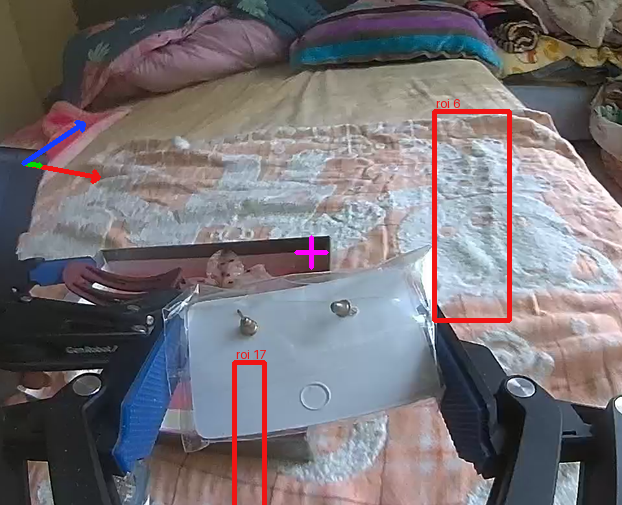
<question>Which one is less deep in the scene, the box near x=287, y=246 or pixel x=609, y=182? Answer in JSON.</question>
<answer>{"value": "box near x=287, y=246"}</answer>
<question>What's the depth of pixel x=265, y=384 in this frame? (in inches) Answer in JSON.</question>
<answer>{"value_in": 3.8}</answer>
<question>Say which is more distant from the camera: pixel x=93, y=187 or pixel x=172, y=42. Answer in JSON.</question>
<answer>{"value": "pixel x=172, y=42"}</answer>
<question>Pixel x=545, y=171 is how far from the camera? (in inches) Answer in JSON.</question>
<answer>{"value_in": 19.7}</answer>
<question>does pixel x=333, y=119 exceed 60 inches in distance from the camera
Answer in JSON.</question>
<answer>{"value": false}</answer>
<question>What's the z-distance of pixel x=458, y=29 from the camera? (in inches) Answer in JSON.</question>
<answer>{"value_in": 38.7}</answer>
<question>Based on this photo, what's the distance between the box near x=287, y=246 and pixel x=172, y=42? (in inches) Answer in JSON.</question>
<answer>{"value_in": 45.0}</answer>
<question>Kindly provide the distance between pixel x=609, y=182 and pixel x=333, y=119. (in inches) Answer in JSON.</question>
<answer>{"value_in": 43.1}</answer>
